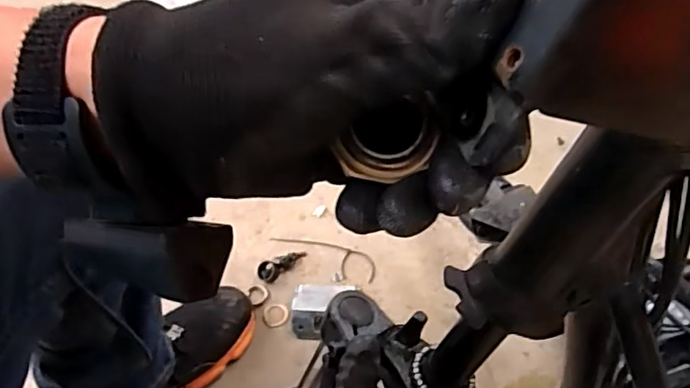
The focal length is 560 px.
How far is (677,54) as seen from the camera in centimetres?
16.2

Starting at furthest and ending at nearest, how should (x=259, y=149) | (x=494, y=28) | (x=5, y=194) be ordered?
(x=5, y=194) → (x=259, y=149) → (x=494, y=28)

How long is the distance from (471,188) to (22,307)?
31.7cm

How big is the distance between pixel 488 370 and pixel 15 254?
53.7 centimetres

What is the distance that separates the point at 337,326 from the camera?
15.12 inches

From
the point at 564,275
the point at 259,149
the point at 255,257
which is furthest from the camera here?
the point at 255,257

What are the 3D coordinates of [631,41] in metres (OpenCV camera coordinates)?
(0.080, -0.042, 0.152)

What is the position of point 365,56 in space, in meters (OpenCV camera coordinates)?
(0.006, -0.038, 0.161)

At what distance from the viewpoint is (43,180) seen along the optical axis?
0.204m

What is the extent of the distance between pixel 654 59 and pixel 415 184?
8.2cm

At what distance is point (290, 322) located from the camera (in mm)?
747

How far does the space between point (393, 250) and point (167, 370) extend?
13.44 inches

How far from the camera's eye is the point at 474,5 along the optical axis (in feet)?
0.504

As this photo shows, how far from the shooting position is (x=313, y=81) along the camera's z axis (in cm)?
16.2

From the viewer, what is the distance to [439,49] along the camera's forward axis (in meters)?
0.159

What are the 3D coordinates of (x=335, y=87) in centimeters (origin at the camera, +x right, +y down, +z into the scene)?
(-0.2, -3.0, 16.3)

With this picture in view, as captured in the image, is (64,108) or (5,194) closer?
(64,108)

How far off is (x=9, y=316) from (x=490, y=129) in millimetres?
332

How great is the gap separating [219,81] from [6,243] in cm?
25.8

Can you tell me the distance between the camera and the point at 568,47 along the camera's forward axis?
0.479 ft

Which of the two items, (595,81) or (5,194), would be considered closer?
(595,81)

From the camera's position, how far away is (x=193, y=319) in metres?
0.705

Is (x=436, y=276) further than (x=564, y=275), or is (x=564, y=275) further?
(x=436, y=276)
